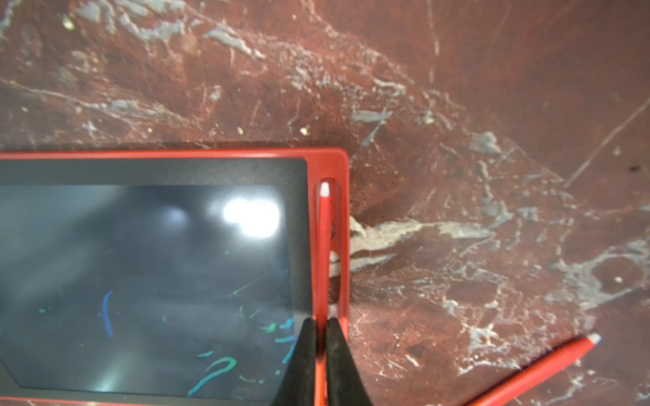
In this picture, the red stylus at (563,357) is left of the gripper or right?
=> right
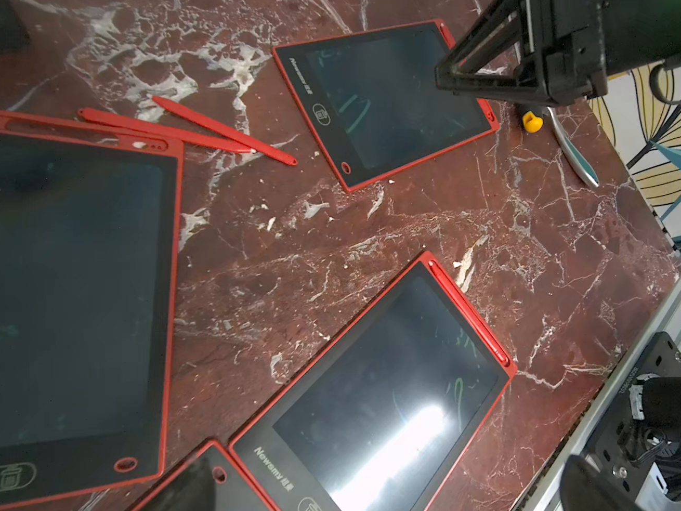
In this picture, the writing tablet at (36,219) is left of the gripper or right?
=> left
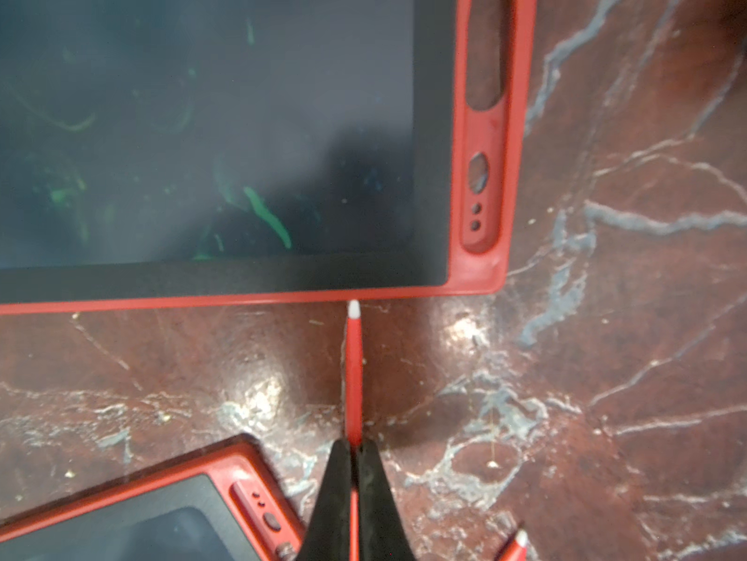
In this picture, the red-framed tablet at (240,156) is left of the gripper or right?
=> left
